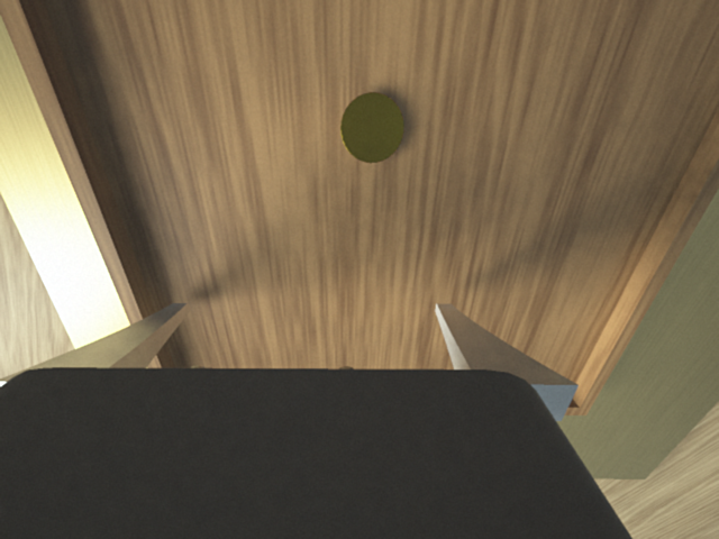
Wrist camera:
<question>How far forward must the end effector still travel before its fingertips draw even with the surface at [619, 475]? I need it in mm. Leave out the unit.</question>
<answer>16</answer>
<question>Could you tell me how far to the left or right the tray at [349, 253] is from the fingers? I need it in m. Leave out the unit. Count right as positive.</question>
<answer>+0.016</answer>
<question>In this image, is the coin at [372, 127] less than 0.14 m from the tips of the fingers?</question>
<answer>Yes.</answer>
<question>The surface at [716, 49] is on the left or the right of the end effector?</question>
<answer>right</answer>
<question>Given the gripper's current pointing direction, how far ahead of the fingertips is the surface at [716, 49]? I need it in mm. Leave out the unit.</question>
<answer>10</answer>
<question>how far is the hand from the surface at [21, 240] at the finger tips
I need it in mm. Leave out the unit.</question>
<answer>117</answer>
